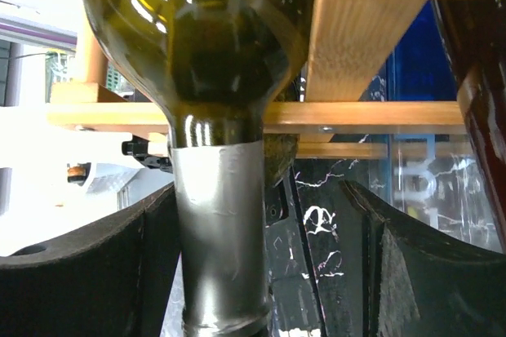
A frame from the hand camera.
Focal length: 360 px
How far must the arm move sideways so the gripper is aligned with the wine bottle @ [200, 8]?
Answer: Left: 1.2 cm
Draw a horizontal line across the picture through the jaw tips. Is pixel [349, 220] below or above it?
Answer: Below
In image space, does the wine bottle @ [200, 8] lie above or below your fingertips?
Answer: Above
